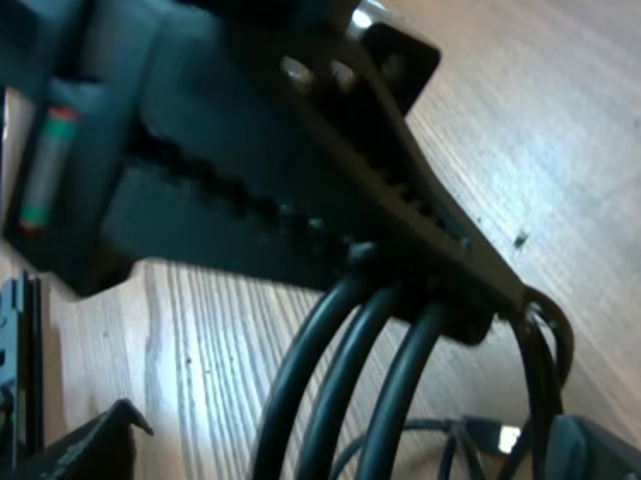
the spot at x=24, y=450 / the spot at x=411, y=229 distance (centimetres): 40.1
camera-to-spot at x=411, y=229 distance (centimetres): 10.3
more remote of the spot at x=99, y=257 and the spot at x=238, y=347: spot at x=238, y=347
camera depth of the spot at x=48, y=24 (centimetres): 10.5
distance from camera to the spot at x=24, y=450 (centimetres): 39.9
the spot at x=640, y=106 camera depth (centimetres): 32.4
